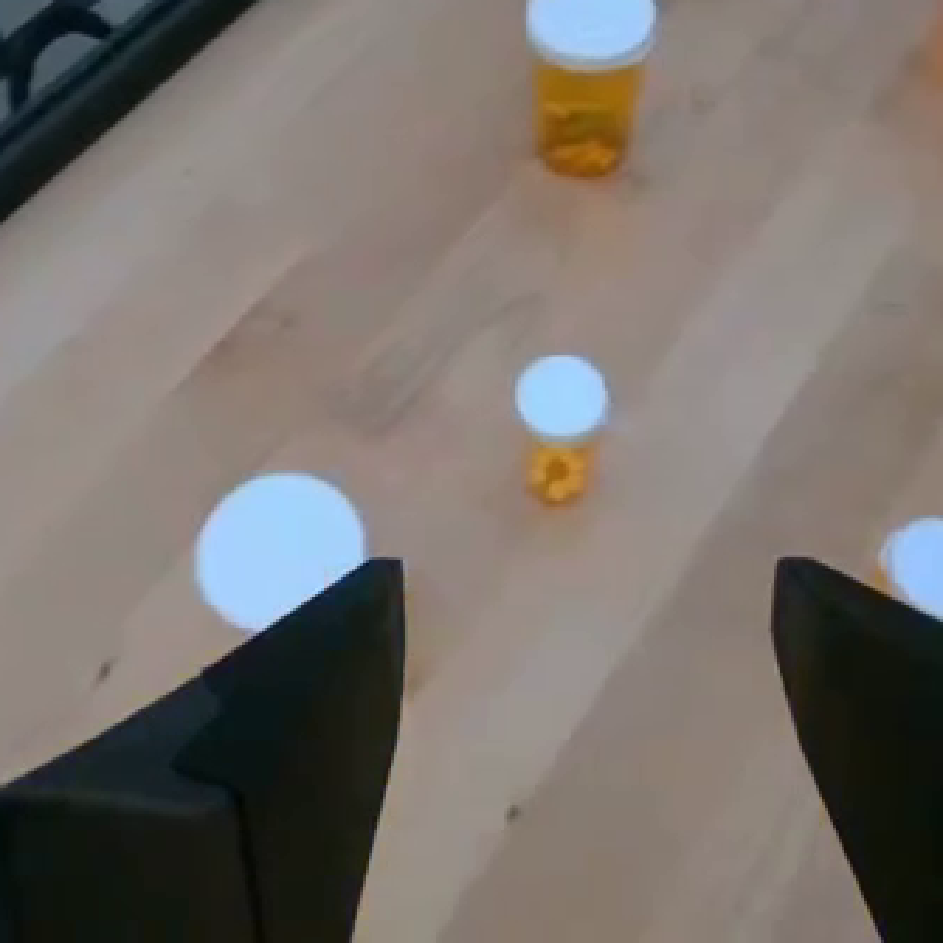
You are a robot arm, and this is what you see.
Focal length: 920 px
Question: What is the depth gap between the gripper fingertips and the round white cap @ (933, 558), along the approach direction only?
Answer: About 5 in

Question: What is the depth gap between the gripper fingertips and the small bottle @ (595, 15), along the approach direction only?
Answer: About 10 in

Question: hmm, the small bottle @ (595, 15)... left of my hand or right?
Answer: Right

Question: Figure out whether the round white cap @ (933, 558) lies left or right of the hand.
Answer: Right

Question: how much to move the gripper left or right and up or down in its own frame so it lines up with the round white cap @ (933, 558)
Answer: Right by 4 in, down by 2 in

